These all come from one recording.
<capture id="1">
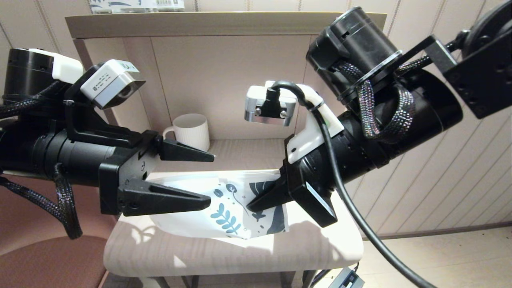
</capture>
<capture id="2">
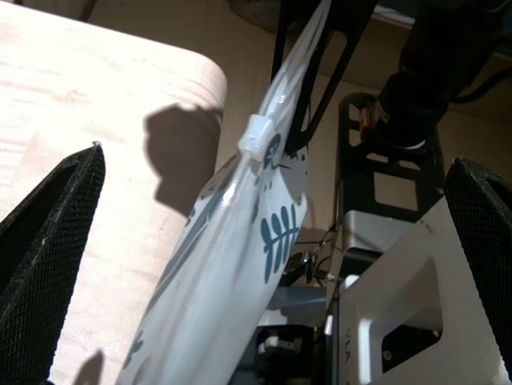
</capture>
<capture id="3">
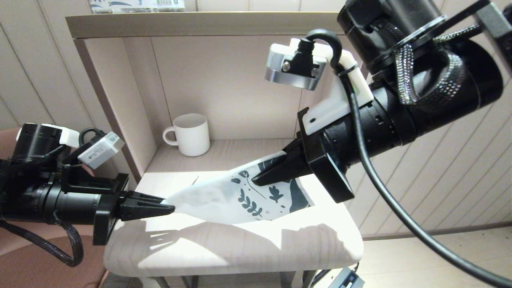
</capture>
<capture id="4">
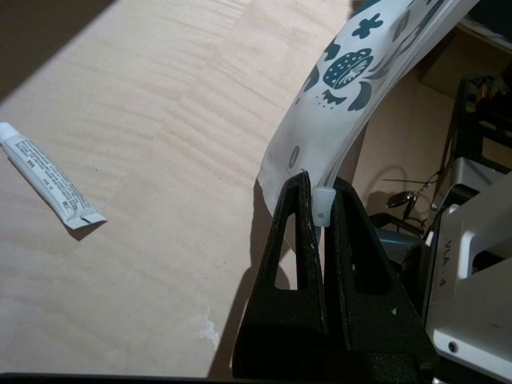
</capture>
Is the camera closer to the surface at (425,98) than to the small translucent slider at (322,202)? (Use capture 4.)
No
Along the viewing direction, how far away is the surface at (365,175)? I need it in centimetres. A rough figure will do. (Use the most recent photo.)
119
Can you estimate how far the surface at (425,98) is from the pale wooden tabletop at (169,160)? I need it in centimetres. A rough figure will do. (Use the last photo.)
150
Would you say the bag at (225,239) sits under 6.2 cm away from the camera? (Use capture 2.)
No
